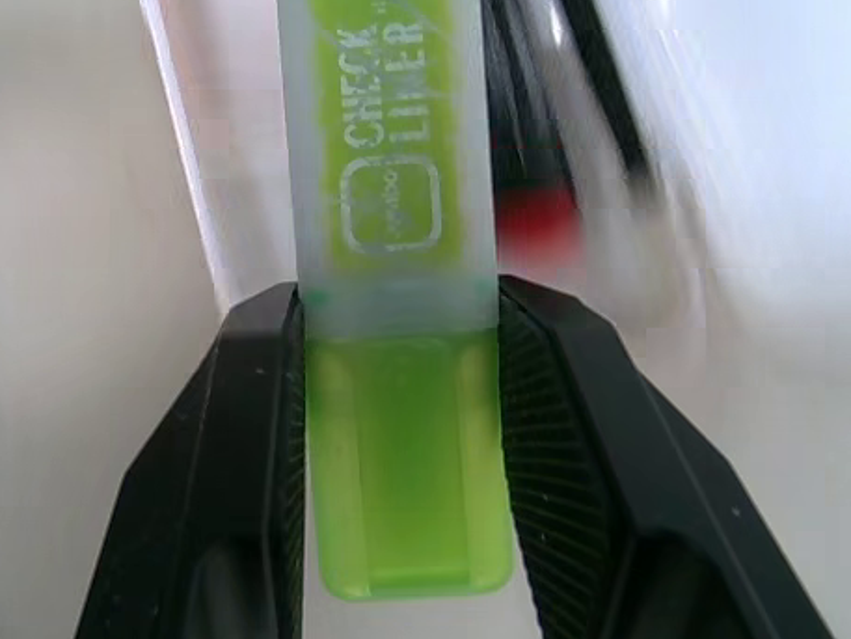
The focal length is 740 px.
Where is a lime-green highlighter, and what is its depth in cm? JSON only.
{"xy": [380, 258], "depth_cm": 8.6}
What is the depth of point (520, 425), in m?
0.079
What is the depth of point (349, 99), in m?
0.084
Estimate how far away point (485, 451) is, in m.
0.086
